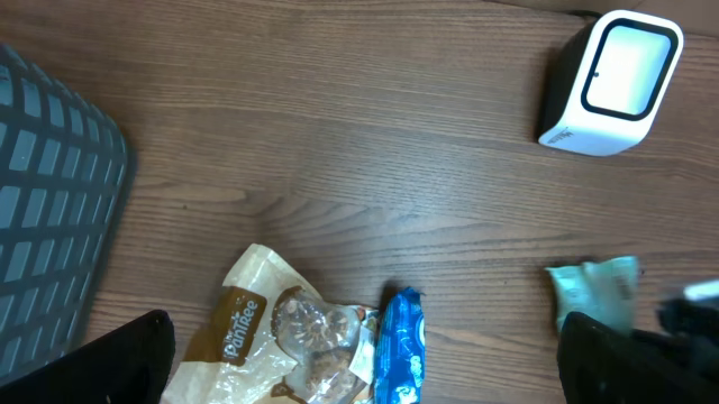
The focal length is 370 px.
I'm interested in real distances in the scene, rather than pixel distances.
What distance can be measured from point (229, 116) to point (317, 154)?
10.4 cm

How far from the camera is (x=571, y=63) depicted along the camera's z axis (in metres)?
0.366

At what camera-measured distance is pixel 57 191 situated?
0.270 meters

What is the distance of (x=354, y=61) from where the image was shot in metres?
0.408

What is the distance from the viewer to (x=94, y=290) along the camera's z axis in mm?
374

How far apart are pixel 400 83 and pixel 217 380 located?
355 millimetres

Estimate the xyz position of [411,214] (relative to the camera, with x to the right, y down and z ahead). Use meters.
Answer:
(0.055, 0.013, 0.401)

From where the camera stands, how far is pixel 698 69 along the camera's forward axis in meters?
0.429

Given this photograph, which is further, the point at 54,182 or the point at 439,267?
the point at 439,267

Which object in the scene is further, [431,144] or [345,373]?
[431,144]

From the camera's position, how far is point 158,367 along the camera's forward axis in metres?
0.088

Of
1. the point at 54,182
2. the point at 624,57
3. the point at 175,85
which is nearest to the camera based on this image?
the point at 54,182

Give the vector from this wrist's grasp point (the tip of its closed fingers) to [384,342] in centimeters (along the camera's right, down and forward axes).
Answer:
(2.3, 10.2, 25.8)

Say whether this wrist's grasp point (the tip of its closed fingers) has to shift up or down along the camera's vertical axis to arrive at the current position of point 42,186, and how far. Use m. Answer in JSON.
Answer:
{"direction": "up", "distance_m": 0.045}

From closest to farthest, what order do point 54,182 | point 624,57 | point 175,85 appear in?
1. point 54,182
2. point 624,57
3. point 175,85

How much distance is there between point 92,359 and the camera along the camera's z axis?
0.068 meters

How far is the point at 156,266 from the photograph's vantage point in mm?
385

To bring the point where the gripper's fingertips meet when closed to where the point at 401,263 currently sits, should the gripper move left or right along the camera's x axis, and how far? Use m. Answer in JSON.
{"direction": "right", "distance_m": 0.044}

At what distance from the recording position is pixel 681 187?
0.419 m

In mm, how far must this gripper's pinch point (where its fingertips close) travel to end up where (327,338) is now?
282

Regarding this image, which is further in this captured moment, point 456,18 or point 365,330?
point 456,18

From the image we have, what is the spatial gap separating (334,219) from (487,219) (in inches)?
6.66

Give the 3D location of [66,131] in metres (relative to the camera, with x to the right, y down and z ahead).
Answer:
(-0.219, -0.053, 0.267)

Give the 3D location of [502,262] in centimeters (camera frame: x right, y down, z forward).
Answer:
(15.6, 6.6, 40.3)

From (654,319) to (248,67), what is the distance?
1.760ft

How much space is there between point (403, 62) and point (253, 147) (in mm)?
193

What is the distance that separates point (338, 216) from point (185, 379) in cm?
21.2
